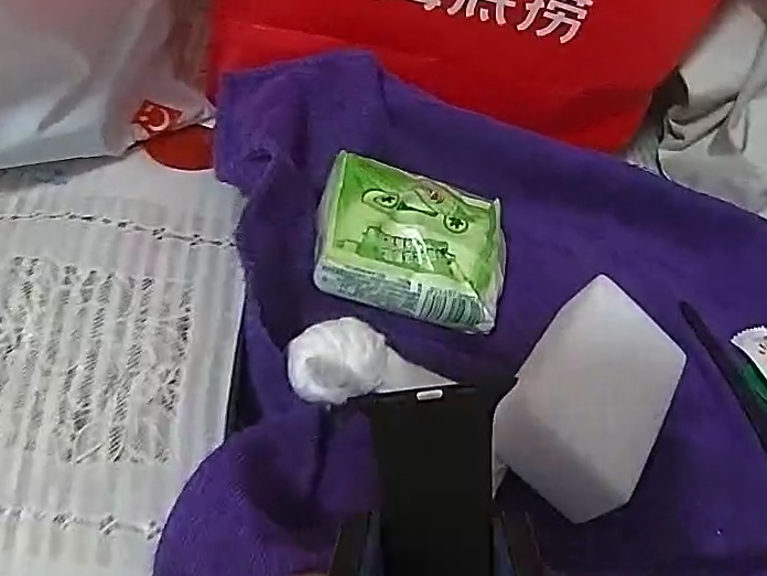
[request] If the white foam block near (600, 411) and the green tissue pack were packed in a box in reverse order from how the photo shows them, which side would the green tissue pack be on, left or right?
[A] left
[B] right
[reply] B
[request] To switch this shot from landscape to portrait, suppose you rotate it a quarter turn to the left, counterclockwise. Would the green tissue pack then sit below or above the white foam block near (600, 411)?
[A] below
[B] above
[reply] A
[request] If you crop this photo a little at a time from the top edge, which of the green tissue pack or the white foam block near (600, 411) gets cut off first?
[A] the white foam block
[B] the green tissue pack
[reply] B
